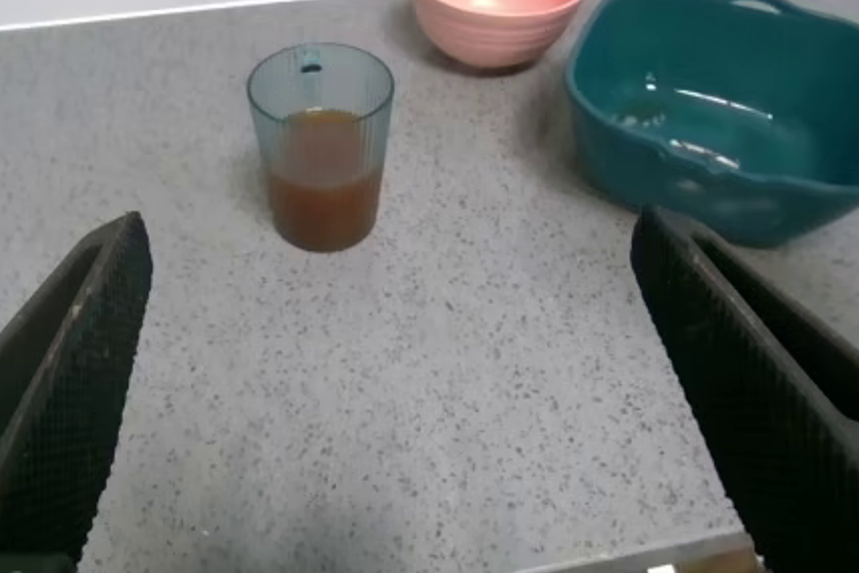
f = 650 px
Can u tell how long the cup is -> 5.1 inches
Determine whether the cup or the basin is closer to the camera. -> the cup
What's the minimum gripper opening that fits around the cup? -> 3.0 inches
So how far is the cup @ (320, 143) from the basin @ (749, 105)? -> 14.7 inches
